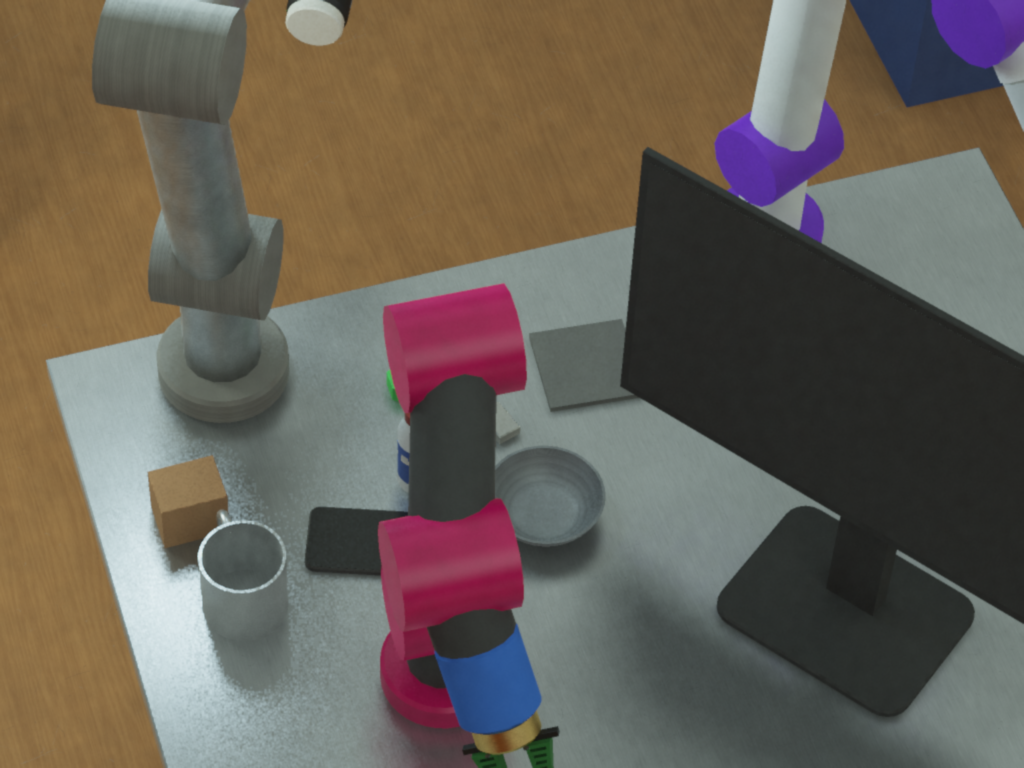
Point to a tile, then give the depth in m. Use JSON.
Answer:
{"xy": [581, 364], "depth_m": 3.306}

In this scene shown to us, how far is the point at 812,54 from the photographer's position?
10.286 feet

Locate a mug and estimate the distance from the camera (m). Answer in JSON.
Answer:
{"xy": [243, 579], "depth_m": 3.130}

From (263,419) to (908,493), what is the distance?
0.71 m

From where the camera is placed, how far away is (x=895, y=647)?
10.163 feet

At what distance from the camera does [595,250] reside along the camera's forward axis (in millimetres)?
3411

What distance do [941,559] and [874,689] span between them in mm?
176

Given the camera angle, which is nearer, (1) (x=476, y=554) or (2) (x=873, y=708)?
(1) (x=476, y=554)

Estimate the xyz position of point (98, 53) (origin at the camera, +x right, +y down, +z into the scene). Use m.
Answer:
(-0.360, -0.288, 2.733)

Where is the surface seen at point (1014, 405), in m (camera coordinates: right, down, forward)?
(0.439, 0.019, 2.742)

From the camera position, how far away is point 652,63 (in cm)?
459.7

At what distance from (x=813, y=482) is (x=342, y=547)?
486 millimetres

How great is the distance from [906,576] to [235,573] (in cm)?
67.2

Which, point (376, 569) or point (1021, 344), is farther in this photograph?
point (1021, 344)

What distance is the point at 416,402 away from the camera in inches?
102.83

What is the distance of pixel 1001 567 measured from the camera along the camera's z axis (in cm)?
291.3

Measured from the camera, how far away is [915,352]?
2780 mm

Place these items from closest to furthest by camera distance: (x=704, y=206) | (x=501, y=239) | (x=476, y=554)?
1. (x=476, y=554)
2. (x=704, y=206)
3. (x=501, y=239)

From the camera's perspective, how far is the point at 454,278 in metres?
3.38
